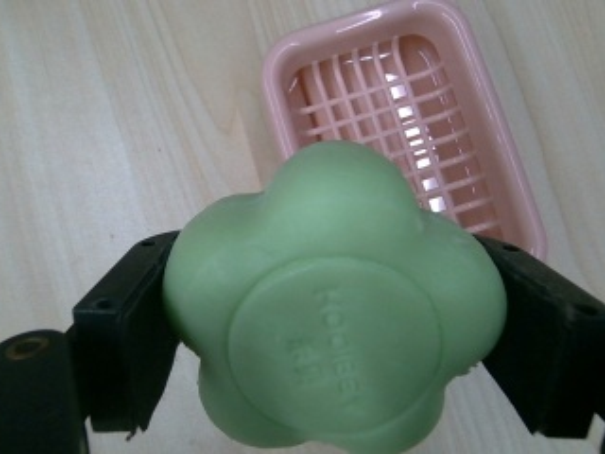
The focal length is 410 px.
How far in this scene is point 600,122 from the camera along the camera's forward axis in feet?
0.62

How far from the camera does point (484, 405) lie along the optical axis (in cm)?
18.0

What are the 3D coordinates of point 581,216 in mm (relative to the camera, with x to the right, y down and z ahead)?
(123, -5, 187)

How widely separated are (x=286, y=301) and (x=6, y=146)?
191mm

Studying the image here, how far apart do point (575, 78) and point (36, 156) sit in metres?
0.25

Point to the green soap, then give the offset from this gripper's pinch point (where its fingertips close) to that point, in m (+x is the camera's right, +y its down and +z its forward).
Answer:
[335, 303], offset (0.002, 0.003, -0.049)

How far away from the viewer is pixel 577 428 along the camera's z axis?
0.235ft

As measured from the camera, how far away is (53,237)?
184 millimetres

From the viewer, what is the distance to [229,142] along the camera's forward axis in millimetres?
187

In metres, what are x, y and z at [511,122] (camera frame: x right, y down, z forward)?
(0.093, -0.047, 0.189)

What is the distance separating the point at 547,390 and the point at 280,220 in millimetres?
54

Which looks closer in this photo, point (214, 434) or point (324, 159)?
point (324, 159)

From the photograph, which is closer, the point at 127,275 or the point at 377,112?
the point at 127,275

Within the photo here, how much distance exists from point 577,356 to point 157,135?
0.17 meters

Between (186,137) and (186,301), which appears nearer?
(186,301)

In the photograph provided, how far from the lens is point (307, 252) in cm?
6.3

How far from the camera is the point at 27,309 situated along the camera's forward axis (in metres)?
0.18

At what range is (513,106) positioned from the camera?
0.19m

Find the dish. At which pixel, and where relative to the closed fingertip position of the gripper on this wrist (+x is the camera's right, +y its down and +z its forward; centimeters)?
(409, 104), offset (4.1, -5.9, 6.0)
